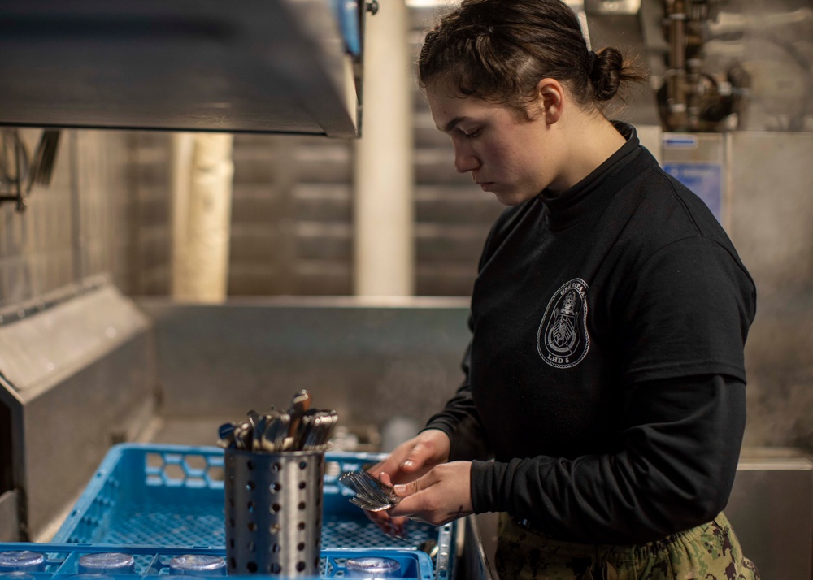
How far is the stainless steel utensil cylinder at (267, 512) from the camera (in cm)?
71.4
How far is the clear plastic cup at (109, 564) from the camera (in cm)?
82.5
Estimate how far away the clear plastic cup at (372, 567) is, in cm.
83.3
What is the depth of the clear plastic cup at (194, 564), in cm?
81.1
